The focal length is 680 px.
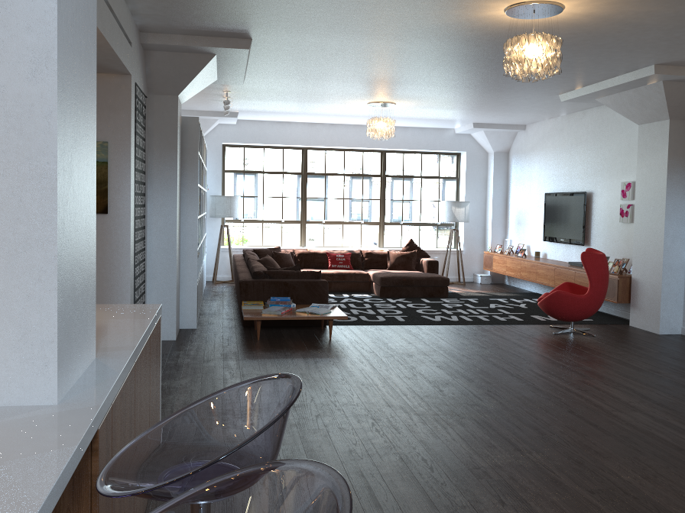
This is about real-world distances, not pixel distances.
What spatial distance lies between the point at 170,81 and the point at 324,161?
256 inches

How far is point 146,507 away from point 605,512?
219cm

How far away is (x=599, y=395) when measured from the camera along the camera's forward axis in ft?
17.6

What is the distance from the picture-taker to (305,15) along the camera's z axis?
5482 millimetres

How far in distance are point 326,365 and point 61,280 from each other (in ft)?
14.2

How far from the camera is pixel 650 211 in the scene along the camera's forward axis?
27.2 feet

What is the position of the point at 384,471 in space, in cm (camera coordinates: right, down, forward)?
(23, 118, 374)

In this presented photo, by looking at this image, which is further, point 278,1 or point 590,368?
point 590,368

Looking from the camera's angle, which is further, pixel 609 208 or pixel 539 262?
pixel 539 262

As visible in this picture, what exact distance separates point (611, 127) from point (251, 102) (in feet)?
17.3

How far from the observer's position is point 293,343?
7.07 m

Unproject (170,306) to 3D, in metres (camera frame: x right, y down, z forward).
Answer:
(-1.80, 0.52, 7.08)

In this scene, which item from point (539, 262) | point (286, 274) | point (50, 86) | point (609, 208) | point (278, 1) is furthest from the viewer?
point (539, 262)

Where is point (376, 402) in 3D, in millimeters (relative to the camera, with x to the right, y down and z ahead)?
(251, 1080, 5031)

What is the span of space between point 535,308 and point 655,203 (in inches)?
97.7

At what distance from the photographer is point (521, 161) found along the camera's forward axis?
41.0ft

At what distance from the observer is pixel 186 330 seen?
764 cm

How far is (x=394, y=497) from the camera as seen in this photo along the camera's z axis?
3410 millimetres

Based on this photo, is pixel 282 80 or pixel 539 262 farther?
pixel 539 262

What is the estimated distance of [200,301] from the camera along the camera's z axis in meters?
9.25

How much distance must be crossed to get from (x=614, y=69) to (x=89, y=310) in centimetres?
665

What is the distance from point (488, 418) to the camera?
4.71 m

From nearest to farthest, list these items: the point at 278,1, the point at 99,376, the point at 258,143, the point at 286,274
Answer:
the point at 99,376 → the point at 278,1 → the point at 286,274 → the point at 258,143
